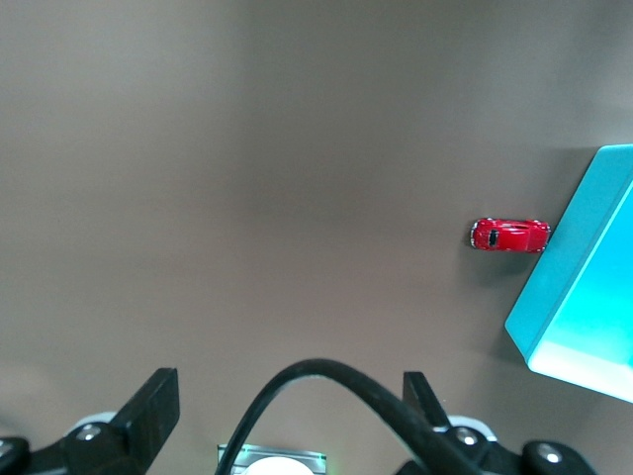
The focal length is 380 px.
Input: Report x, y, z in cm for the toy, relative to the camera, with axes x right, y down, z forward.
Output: (26.5, -0.4, 52.6)
